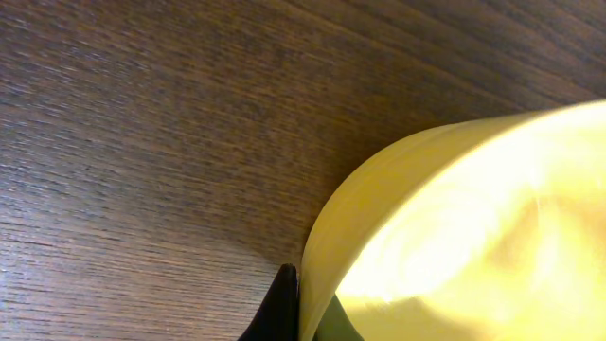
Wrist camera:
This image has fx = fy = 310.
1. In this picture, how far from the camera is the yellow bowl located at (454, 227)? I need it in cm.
10.9 centimeters
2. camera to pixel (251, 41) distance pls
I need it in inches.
3.2 inches
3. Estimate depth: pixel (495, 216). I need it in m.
0.112 meters
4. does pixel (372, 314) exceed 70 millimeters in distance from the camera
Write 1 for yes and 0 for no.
1
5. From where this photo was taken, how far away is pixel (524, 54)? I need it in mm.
98 millimeters
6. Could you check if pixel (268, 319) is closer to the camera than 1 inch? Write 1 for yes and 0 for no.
0
